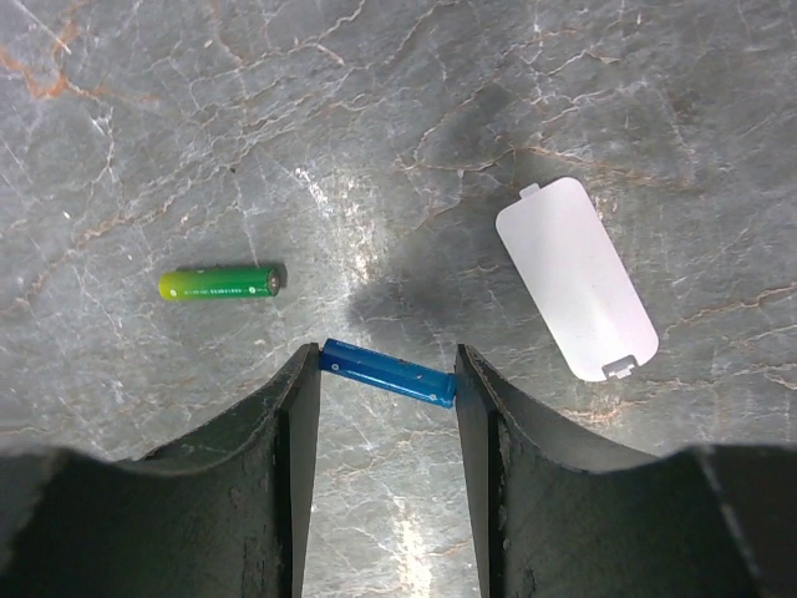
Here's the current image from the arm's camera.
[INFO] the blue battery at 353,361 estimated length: 41 mm
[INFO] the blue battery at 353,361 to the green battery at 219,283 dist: 57 mm
